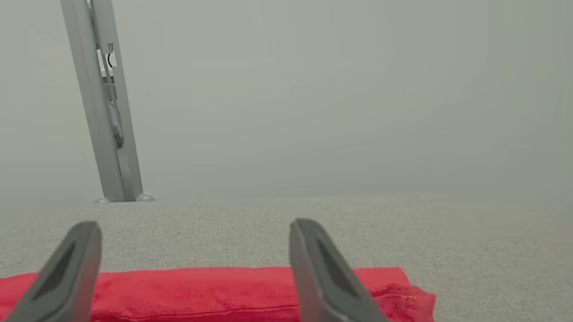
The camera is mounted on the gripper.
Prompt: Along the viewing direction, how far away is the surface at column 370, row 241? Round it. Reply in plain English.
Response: The depth at the surface at column 370, row 241 is 40 centimeters.

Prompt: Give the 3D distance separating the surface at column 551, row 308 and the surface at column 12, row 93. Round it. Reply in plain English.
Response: The straight-line distance between the surface at column 551, row 308 and the surface at column 12, row 93 is 74 centimeters.

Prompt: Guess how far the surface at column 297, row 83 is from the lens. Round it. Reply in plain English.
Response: The surface at column 297, row 83 is at a depth of 72 centimeters.

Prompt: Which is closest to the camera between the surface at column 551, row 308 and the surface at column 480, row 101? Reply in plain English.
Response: From the camera's viewpoint, the closer of the surface at column 551, row 308 and the surface at column 480, row 101 is the surface at column 551, row 308.

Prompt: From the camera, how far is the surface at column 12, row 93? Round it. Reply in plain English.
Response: Looking through the camera, the surface at column 12, row 93 is about 69 centimeters away.

